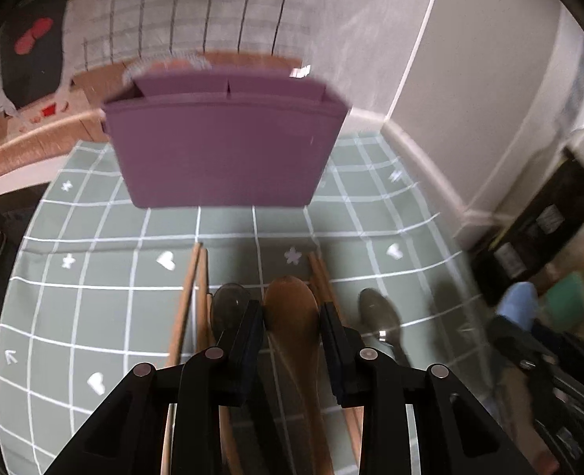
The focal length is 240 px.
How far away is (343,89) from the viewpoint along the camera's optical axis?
10.90 inches

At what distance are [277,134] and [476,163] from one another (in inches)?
7.82

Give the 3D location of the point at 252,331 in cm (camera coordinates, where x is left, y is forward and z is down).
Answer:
(1.6, 9.4, 3.9)

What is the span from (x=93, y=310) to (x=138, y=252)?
6.1 cm

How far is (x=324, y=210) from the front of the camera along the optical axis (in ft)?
0.78

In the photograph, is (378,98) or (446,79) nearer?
(446,79)

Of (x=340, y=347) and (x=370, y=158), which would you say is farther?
(x=370, y=158)

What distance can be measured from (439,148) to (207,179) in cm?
25.4

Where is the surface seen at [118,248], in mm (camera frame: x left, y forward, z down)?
(143, 163, 8)

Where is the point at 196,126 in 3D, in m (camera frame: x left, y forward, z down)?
(0.065, 0.144, -0.077)

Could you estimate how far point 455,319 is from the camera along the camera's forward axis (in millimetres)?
178

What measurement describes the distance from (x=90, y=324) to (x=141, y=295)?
4.9 cm

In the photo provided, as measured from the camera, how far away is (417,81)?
244 millimetres

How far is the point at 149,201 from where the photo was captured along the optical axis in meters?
0.19

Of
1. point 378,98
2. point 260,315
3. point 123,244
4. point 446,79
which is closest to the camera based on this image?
point 260,315

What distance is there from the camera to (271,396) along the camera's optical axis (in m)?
0.12

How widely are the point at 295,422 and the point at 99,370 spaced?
0.13m

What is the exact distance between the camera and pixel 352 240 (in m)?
0.22

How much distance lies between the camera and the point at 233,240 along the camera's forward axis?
192 millimetres

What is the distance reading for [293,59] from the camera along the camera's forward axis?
0.23 meters

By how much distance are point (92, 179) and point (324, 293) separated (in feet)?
0.91

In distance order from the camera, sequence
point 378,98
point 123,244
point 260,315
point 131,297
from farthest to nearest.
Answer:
point 378,98 → point 123,244 → point 131,297 → point 260,315
